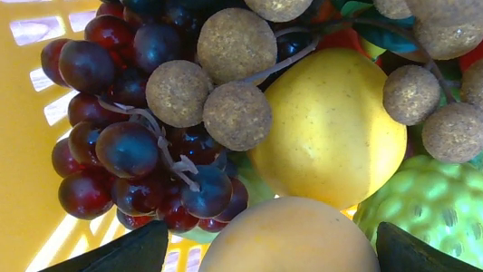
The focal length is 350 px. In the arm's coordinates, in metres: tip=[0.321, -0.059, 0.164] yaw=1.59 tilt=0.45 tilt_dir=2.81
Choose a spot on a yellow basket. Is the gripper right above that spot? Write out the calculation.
Yellow basket: pixel (45, 4)
Spot straight below the gripper: (270, 230)
Error right in the picture ≈ -0.091 m
Error up in the picture ≈ 0.087 m
Picture right, in the arm's axes = (cos(yaw), sin(yaw)) = (cos(1.59), sin(1.59)) = (-0.019, 1.000)
Picture up, in the arm's axes = (-sin(yaw), cos(yaw)) = (-1.000, -0.019)
Move = error right * picture right + error up * picture up = -0.091 * (-0.019, 1.000) + 0.087 * (-1.000, -0.019) = (-0.085, -0.093) m
Target = tip + move = (0.321, -0.059) + (-0.085, -0.093) = (0.236, -0.152) m
Length of the move = sqrt((-0.085)^2 + (-0.093)^2) = 0.126 m
Lined up (within 0.02 m)? 0.126 >= 0.02, so no
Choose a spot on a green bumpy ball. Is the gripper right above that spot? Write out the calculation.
Green bumpy ball: pixel (446, 204)
Spot straight below the gripper: (270, 230)
Error right in the picture ≈ 0.082 m
Error up in the picture ≈ 0.003 m
Picture right, in the arm's axes = (cos(yaw), sin(yaw)) = (cos(1.59), sin(1.59)) = (-0.019, 1.000)
Picture up, in the arm's axes = (-sin(yaw), cos(yaw)) = (-1.000, -0.019)
Move = error right * picture right + error up * picture up = 0.082 * (-0.019, 1.000) + 0.003 * (-1.000, -0.019) = (-0.005, 0.082) m
Target = tip + move = (0.321, -0.059) + (-0.005, 0.082) = (0.316, 0.023) m
Length of the move = sqrt((-0.005)^2 + 0.082^2) = 0.082 m
Lined up (within 0.02 m)? 0.082 >= 0.02, so no
